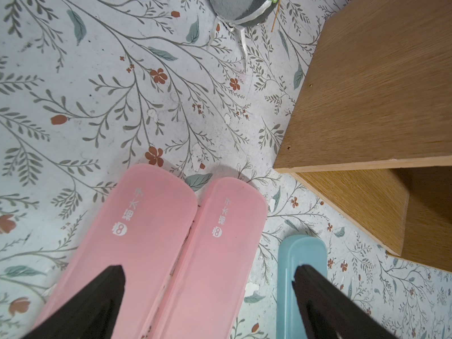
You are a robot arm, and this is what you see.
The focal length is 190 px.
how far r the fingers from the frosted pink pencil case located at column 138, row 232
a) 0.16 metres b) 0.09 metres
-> b)
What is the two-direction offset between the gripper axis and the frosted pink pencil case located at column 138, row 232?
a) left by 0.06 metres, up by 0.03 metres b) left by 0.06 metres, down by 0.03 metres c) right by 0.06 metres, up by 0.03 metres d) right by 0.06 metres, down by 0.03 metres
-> b)
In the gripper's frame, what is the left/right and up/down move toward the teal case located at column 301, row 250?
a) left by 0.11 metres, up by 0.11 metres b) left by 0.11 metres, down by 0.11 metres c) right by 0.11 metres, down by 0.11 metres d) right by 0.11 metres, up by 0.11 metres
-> c)
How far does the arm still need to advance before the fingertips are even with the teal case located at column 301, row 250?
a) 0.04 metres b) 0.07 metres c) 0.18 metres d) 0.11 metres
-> d)
